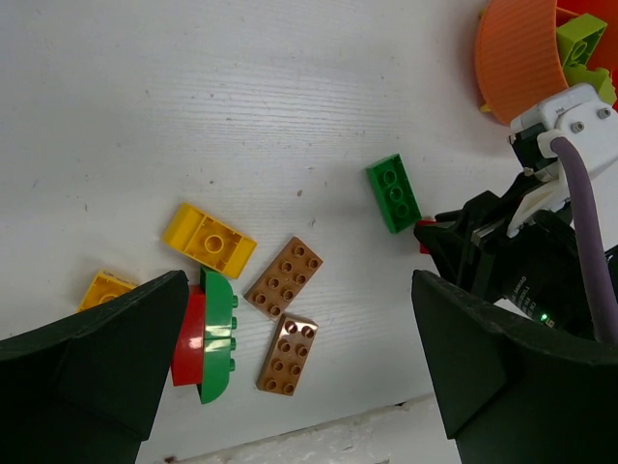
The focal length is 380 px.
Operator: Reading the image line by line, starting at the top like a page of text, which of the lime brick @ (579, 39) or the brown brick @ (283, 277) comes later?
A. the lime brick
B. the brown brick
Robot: B
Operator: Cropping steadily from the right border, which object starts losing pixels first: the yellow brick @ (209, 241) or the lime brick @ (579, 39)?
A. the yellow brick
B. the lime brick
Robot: B
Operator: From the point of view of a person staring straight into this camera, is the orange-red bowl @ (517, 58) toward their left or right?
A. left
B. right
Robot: A
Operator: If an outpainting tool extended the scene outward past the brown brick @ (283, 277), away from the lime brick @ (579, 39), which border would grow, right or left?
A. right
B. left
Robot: B
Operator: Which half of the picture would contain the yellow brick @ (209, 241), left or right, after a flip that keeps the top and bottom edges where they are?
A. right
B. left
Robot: A
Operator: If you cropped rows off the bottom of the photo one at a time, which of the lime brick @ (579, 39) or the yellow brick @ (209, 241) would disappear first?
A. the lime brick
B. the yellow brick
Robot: B
